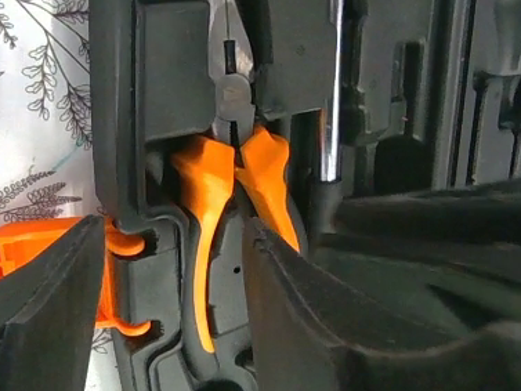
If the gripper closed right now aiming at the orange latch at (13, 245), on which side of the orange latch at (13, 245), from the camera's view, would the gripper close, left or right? Right.
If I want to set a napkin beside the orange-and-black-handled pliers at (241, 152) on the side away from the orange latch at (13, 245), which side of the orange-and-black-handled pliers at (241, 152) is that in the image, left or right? Right.
